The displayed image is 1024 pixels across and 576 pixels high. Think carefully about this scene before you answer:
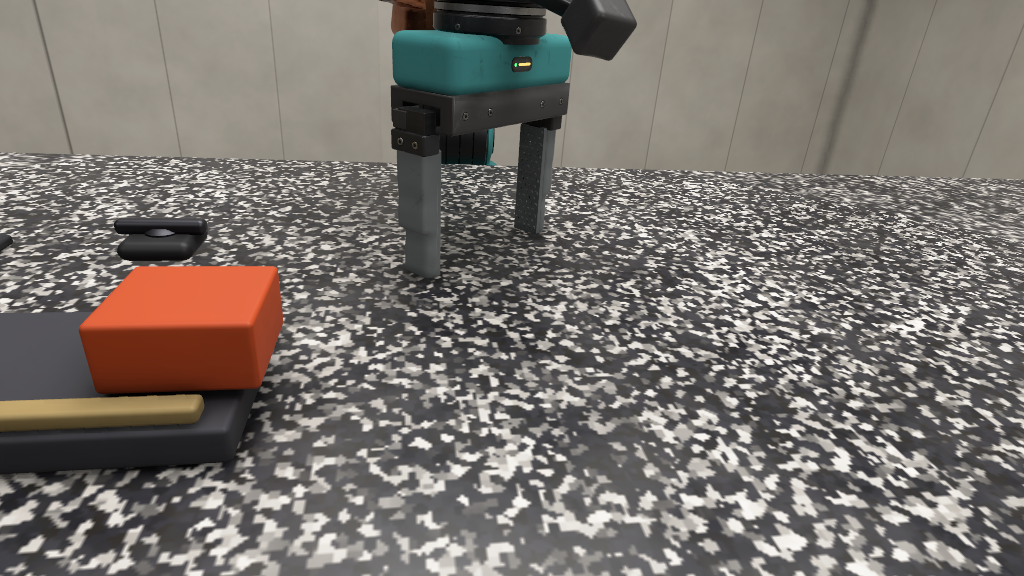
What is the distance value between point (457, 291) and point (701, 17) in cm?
189.8

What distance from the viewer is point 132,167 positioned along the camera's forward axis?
0.513 metres

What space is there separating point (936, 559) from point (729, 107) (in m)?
2.084

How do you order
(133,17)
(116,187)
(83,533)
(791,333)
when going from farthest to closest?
(133,17) → (116,187) → (791,333) → (83,533)

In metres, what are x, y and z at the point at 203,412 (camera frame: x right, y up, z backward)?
(-0.108, -0.044, -0.213)

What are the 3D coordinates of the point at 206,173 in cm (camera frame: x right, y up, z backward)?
(-25.8, 9.7, -51.2)

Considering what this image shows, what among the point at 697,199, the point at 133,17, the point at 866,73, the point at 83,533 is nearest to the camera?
the point at 83,533

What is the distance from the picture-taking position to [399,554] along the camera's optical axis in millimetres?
183

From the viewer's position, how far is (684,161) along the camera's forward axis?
2.124 meters

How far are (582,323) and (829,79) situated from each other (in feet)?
7.119

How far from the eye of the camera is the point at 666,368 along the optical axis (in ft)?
0.941

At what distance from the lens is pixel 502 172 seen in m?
0.579

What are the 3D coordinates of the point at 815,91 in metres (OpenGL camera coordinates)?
(1.043, 0.675, -2.086)

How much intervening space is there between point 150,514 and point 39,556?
1.11 inches

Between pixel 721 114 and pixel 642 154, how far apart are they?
0.975 ft

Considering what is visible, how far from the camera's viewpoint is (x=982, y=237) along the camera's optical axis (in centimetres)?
49.9

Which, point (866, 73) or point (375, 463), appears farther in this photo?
point (866, 73)

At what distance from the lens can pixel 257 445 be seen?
22.1 cm

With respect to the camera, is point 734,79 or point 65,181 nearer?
point 65,181

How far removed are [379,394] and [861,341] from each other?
25.3cm

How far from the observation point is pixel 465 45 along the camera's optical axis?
30.0 centimetres

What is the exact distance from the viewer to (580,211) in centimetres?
48.9

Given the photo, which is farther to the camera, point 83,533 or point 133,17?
point 133,17
